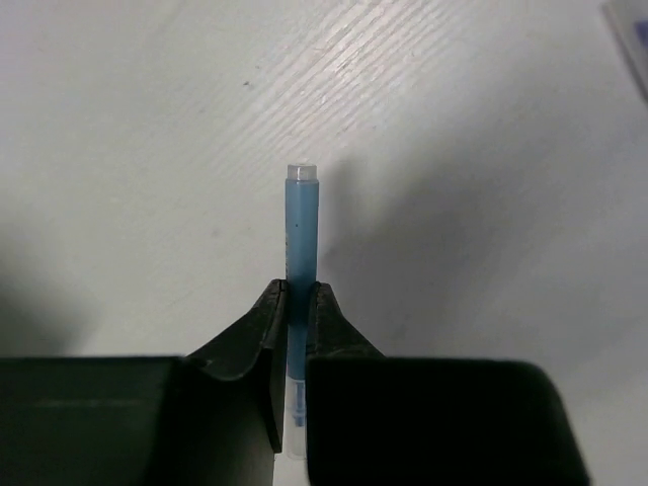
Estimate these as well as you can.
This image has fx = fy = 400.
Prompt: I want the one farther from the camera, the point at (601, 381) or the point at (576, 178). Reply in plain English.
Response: I'd go with the point at (601, 381).

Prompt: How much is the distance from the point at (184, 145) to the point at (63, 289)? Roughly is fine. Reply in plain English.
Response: I get 0.12 m.

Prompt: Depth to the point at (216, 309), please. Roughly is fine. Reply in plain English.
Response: 0.21 m, roughly.

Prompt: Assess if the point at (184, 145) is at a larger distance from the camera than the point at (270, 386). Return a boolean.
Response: True

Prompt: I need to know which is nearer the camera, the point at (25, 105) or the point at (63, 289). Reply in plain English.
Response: It looks like the point at (25, 105) is nearer.

